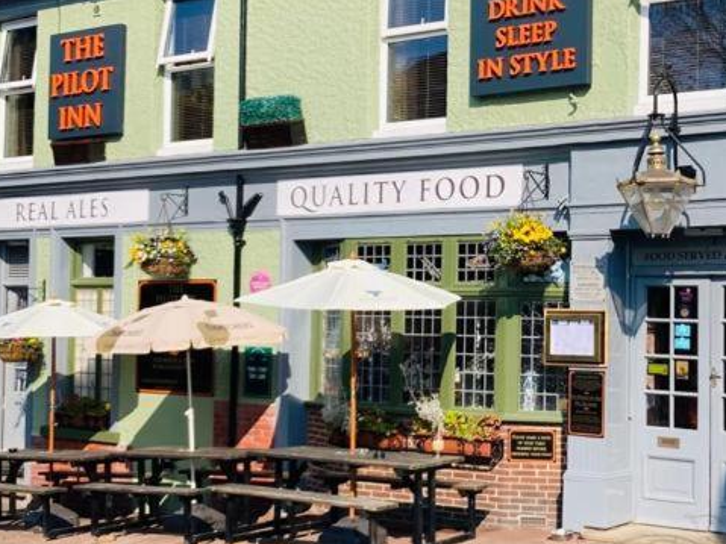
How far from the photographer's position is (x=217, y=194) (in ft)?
48.4

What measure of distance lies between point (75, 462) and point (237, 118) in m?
4.44

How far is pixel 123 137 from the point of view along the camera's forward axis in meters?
15.8

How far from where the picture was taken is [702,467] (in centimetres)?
1115

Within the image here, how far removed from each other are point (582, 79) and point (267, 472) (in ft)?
18.5

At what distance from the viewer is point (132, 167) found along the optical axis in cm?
1548

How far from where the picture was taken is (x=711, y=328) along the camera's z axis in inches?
439

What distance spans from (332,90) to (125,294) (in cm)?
398

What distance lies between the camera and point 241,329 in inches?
491

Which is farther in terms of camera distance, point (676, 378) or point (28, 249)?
point (28, 249)

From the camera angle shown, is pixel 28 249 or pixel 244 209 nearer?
pixel 244 209

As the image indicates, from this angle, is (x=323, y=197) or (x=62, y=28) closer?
(x=323, y=197)

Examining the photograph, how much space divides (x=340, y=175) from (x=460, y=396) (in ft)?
9.57

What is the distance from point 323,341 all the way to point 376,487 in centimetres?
179

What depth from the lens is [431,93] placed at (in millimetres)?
13252

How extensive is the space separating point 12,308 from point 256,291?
4870 mm

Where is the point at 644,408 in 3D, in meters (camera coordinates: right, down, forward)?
(2.78, 1.35, 11.60)

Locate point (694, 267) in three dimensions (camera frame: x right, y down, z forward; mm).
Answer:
(3197, -45, 11293)

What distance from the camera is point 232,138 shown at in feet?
48.6

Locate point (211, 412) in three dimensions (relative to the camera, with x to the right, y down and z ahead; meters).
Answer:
(-1.82, 1.71, 14.76)

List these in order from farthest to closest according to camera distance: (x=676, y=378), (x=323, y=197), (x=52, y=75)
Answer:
(x=52, y=75) > (x=323, y=197) > (x=676, y=378)

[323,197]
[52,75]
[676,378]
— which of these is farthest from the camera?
[52,75]

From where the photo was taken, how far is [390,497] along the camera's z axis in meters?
12.8
